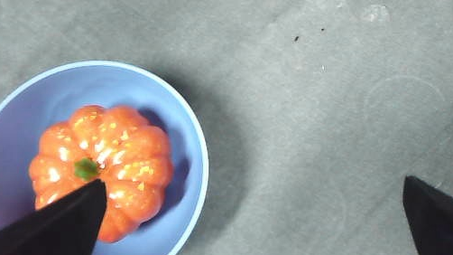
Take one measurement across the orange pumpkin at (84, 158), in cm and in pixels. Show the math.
Physical span ≈ 7.9 cm
Edges: (40, 137), (163, 196)
Apparent span = √((163 - 40)² + (196 - 137)²) = 136 px
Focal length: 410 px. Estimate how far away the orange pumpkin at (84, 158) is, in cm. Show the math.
Depth = focal length × physical span / apparent span = 410 × 7.9 / 136 = 23.8 cm
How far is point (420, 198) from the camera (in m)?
0.110
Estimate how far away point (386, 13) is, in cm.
33.1
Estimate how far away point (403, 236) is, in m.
0.285
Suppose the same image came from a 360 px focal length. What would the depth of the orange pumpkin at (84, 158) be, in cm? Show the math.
Depth = focal length × physical span / apparent span = 360 × 7.9 / 136 = 20.9 cm
